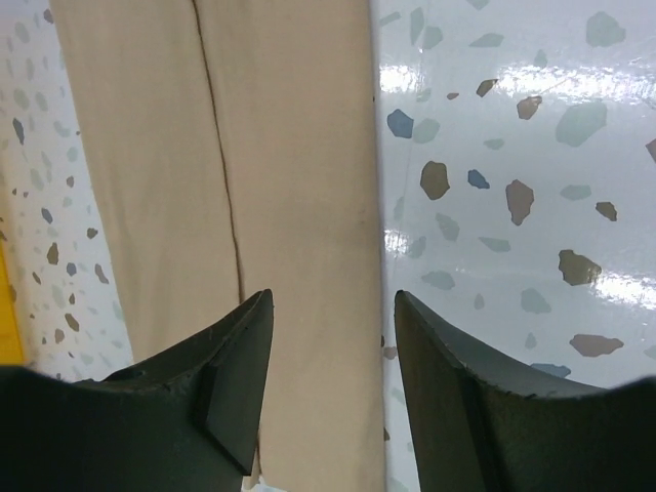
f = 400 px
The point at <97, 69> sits 11.0 inches from the camera.
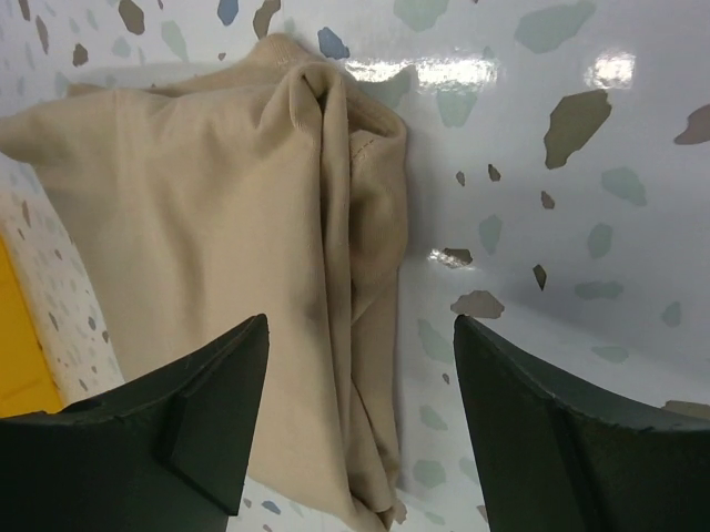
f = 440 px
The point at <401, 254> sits 6.6 inches from the camera.
